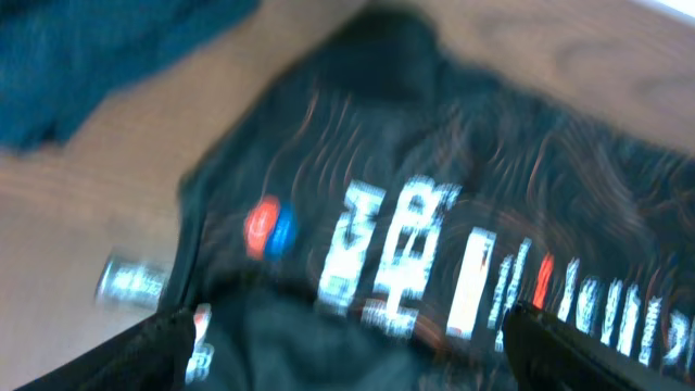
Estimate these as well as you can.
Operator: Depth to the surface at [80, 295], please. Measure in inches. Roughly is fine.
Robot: ~10 inches.
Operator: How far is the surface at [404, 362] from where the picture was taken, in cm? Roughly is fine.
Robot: ~31 centimetres.
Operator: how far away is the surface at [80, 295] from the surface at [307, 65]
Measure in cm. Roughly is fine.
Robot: ~25 centimetres.
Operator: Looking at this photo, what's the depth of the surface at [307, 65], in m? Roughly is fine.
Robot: ~0.30 metres.
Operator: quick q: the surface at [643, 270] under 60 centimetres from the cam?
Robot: Yes.
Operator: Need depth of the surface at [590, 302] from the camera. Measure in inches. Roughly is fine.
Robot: ~14 inches.
